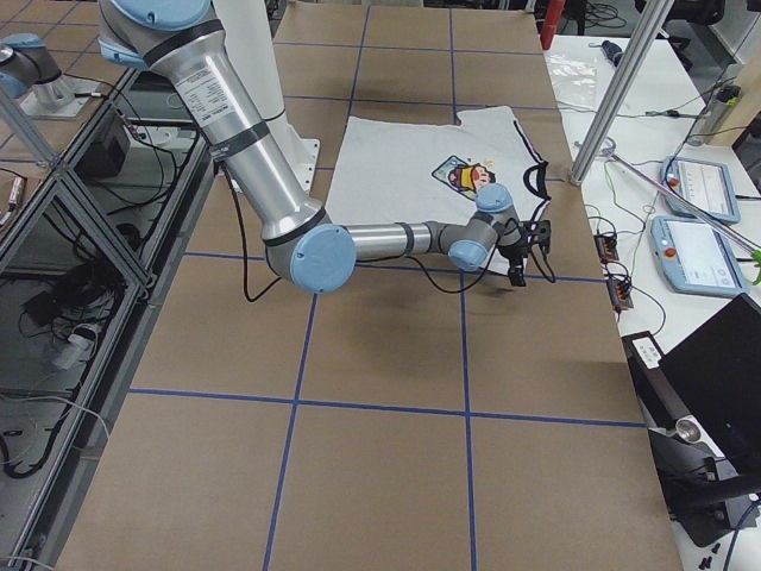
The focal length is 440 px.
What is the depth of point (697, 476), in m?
0.988
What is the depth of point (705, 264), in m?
1.367
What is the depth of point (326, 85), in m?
1.781
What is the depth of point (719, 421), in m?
0.901
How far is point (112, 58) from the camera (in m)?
0.644
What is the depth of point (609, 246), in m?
1.384
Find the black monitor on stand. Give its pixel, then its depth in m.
(706, 462), 0.992 m
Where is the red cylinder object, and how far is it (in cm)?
(552, 19), 201.6 cm
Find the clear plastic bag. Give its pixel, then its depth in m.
(578, 81), 1.967 m
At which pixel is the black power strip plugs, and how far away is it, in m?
(620, 289), 1.287 m
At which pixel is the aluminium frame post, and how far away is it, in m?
(653, 20), 1.013 m
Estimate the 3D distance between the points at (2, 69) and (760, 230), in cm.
258.0
